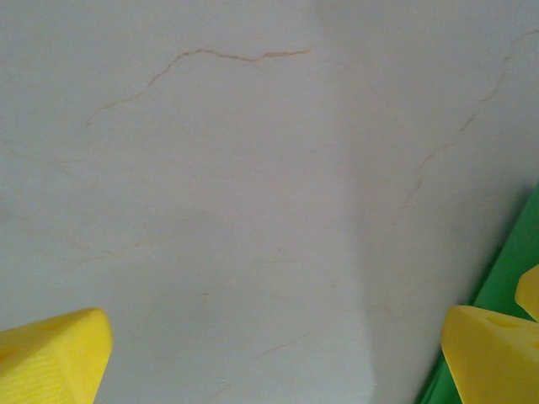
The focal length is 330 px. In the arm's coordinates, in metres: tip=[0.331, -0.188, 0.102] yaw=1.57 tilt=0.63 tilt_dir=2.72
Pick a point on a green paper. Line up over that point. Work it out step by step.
Green paper: at (517, 257)
Where the gripper would land: (230, 286)
Gap right in the image ≈ 0.182 m
Gap up in the image ≈ 0.010 m
Image right, in the arm's axes = (cos(yaw), sin(yaw)) = (cos(1.57), sin(1.57)) = (0.001, 1.000)
Image up, in the arm's axes = (-sin(yaw), cos(yaw)) = (-1.000, 0.001)
Move = gap right × image right + gap up × image up = 0.182 × (0.001, 1.000) + 0.010 × (-1.000, 0.001) = (-0.010, 0.182) m
Goal = tip + move = (0.331, -0.188) + (-0.010, 0.182) = (0.321, -0.006) m
Distance to move = √((-0.010)² + 0.182²) = 0.182 m
Lined up already (within 0.02 m)? 0.182 ≥ 0.02, so no
